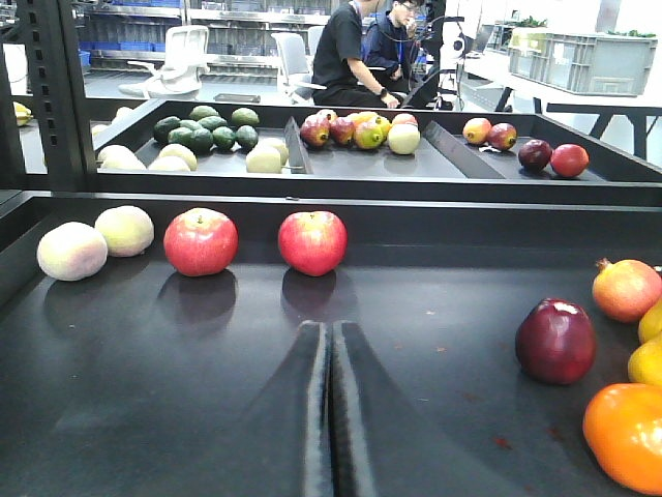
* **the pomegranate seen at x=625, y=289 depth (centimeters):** 62.0
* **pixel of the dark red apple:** x=554, y=342
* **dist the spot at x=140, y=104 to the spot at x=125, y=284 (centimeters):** 102.6
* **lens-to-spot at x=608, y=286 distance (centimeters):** 63.6
